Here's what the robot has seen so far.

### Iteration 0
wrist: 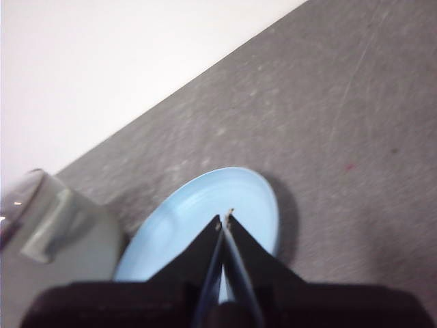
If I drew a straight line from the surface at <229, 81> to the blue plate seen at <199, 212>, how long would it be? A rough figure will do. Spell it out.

Thirty-three centimetres.


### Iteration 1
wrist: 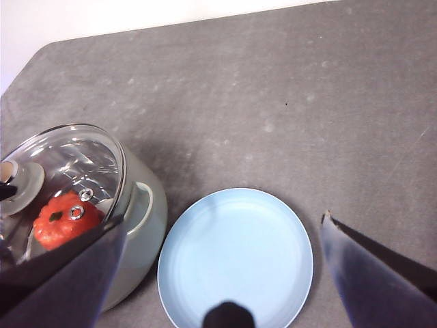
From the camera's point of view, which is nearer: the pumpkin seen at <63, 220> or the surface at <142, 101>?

The pumpkin seen at <63, 220>.

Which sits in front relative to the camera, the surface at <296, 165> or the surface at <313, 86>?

The surface at <296, 165>.

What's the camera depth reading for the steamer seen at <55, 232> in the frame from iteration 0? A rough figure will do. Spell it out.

Twenty-eight centimetres.


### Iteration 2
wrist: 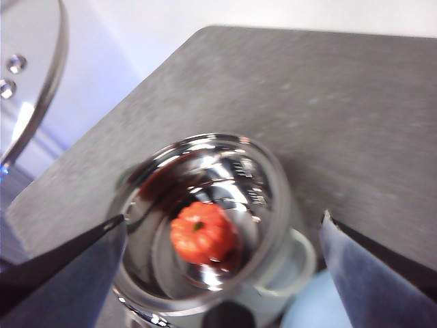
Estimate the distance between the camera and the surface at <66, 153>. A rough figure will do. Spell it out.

Seventy-eight centimetres.

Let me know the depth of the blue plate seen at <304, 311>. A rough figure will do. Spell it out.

Thirty-seven centimetres.

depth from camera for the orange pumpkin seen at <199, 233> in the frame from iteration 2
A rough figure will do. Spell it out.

Thirty-seven centimetres.

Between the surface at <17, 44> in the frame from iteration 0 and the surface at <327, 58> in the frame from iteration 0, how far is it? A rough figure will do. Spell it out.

Seventy-five centimetres.

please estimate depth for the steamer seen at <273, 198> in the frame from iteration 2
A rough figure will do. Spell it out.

Thirty-five centimetres.

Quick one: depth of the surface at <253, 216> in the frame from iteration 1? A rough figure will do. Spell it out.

Forty-three centimetres.

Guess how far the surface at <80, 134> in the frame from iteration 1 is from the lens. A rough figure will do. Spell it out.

Forty-three centimetres.

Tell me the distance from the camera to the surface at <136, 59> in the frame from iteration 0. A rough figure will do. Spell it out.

Seventy-seven centimetres.

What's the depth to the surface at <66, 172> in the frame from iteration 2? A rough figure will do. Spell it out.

Seventy-four centimetres.

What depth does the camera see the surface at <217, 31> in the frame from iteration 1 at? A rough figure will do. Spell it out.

Seventy-one centimetres.

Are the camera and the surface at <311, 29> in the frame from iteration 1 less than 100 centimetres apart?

Yes.

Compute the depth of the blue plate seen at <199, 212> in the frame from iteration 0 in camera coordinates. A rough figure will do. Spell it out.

Thirty-six centimetres.

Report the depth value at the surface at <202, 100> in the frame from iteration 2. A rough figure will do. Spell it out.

Seventy-three centimetres.

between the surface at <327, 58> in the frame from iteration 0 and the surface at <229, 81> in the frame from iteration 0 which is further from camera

The surface at <229, 81> in the frame from iteration 0.

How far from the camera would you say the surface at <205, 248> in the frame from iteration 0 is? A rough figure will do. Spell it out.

Ten centimetres.

